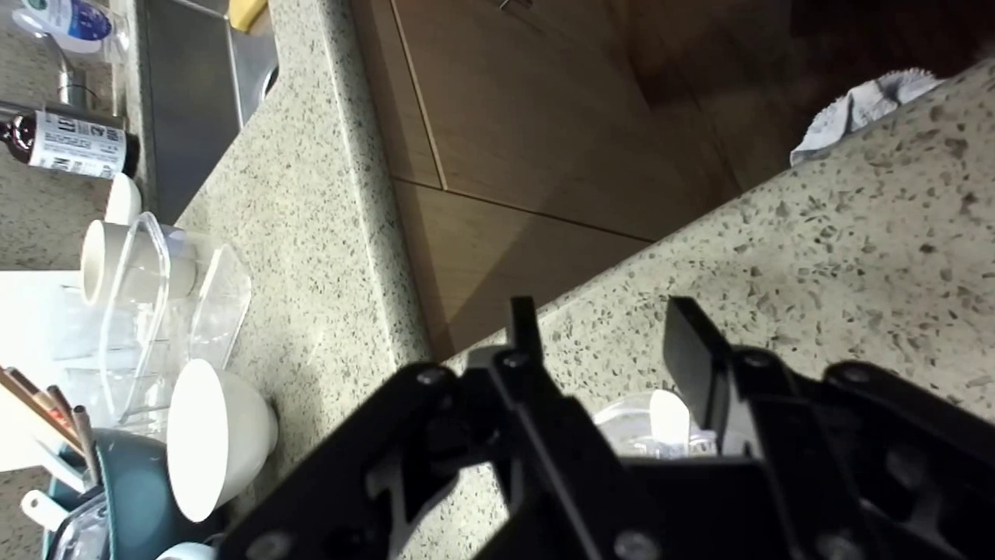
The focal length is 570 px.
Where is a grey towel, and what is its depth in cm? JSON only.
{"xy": [858, 108], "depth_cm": 28.3}
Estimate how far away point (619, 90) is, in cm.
104.4
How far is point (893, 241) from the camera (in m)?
0.200
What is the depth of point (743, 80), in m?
1.108
